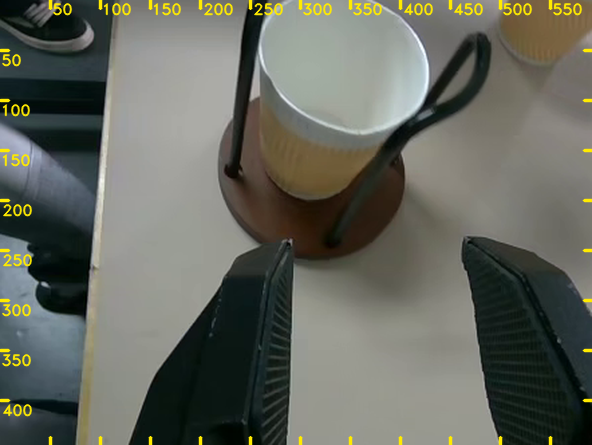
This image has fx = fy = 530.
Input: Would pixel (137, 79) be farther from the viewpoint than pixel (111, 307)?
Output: Yes
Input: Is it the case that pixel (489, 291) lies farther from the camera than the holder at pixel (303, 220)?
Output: No
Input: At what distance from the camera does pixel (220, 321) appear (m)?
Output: Approximately 0.073 meters
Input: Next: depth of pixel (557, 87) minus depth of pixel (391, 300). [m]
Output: Approximately 0.083 meters
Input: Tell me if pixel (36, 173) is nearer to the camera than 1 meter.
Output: Yes
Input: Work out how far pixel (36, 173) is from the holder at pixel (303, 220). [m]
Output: Approximately 0.339 meters
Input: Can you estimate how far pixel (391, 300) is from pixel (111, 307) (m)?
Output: Approximately 0.144 meters
